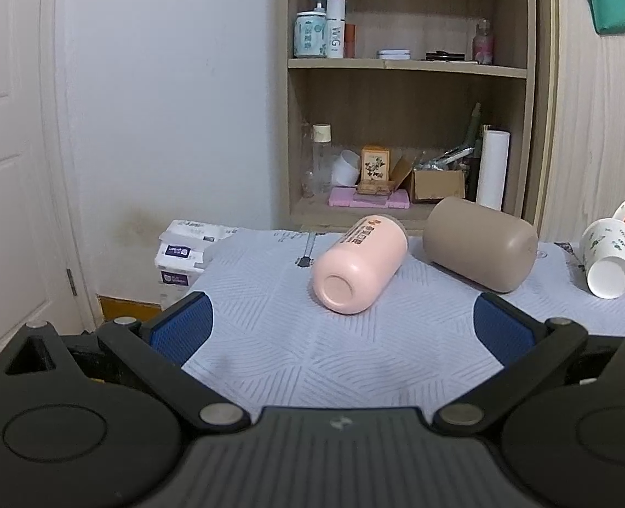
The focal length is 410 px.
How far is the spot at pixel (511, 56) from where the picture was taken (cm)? Roughly 70.9 cm from the viewpoint.
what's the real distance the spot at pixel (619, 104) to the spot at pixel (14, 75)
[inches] About 59.0 in apart.
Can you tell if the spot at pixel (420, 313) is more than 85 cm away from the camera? no
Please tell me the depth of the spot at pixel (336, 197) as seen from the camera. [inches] Its depth is about 35.4 in.
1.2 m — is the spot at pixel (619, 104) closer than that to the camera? yes
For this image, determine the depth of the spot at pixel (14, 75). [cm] It's roughly 86.5 cm from the lens.
